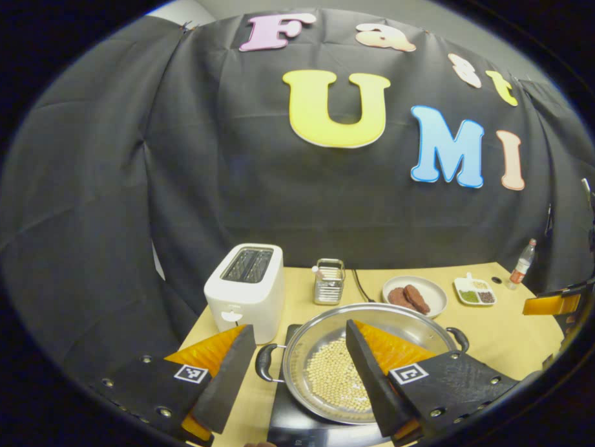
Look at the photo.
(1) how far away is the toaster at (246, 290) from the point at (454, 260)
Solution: 34.4 inches.
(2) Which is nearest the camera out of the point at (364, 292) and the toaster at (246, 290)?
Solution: The toaster at (246, 290).
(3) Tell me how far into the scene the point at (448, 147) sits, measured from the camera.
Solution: 22.3 inches.
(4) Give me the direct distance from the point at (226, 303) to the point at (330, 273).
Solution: 11.9 inches.
